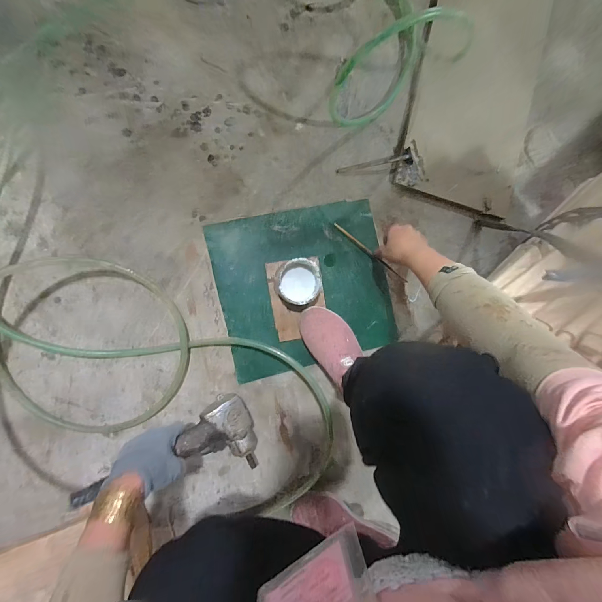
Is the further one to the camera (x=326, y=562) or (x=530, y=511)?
(x=326, y=562)

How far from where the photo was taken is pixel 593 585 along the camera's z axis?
11.5 cm

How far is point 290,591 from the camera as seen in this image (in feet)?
0.753

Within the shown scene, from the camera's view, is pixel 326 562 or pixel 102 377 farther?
pixel 102 377

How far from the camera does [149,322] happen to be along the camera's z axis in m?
0.540

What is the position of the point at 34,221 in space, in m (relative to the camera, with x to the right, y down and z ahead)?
(-0.480, -0.144, 0.517)

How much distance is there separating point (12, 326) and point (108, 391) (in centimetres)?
19.4

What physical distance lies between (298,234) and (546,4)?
0.833 meters

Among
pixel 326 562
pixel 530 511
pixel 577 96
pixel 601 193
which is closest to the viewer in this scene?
pixel 530 511

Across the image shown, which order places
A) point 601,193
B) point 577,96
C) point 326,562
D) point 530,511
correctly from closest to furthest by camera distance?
point 530,511 → point 326,562 → point 601,193 → point 577,96

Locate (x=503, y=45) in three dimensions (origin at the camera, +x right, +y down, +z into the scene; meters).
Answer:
(0.478, -0.605, 0.679)

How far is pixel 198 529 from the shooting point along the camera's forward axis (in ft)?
1.287

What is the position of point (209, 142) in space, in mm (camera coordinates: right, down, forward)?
(-181, -313, 566)

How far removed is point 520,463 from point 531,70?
0.926m

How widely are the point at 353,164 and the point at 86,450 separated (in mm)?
768

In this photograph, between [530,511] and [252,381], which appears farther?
[252,381]

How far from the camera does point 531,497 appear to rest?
6.70 inches

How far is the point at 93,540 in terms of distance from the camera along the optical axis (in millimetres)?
324

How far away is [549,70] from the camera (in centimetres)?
69.4

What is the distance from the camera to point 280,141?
0.593 metres

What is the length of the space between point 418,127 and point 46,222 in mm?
763

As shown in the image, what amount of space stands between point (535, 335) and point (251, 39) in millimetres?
738

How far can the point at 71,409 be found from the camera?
518 mm
